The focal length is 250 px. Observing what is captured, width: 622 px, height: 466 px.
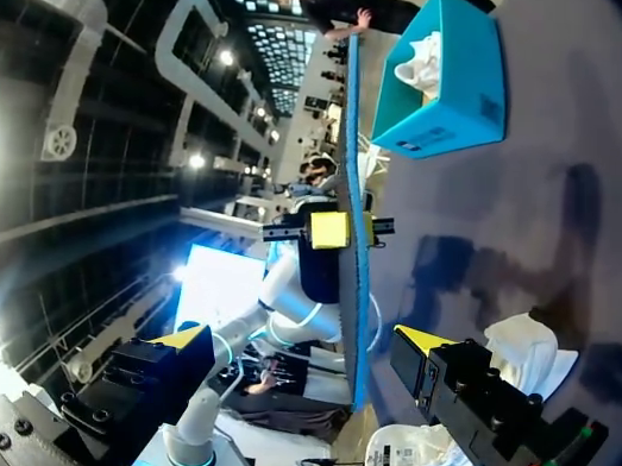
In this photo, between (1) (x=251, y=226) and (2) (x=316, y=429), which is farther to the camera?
(1) (x=251, y=226)

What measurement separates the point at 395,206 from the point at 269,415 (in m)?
2.829

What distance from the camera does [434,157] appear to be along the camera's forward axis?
1.772ft

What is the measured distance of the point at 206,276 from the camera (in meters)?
1.861

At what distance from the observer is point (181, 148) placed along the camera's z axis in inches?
207.91

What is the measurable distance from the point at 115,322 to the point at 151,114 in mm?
4613

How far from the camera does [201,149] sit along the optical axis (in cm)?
598.0

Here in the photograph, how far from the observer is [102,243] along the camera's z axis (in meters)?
3.692

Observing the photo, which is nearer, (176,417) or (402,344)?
(176,417)

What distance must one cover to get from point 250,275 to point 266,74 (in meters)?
7.091

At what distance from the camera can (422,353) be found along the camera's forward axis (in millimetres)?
77

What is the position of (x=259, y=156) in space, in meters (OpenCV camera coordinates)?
(-1.509, -2.291, 7.107)

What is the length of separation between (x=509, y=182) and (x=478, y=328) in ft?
0.738

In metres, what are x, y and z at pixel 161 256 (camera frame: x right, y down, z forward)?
(-3.723, 0.561, 5.419)

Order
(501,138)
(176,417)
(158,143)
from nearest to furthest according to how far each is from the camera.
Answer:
(176,417), (501,138), (158,143)

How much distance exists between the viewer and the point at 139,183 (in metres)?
4.381

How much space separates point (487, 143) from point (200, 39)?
6.627 m

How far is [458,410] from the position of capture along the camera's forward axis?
0.049 metres

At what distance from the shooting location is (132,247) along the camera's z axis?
4.503 m

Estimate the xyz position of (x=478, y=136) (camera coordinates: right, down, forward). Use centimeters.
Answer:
(28.7, -16.6, 33.4)

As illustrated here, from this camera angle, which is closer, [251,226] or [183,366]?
[183,366]

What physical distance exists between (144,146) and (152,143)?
0.250 m

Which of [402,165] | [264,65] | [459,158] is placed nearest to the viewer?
[459,158]
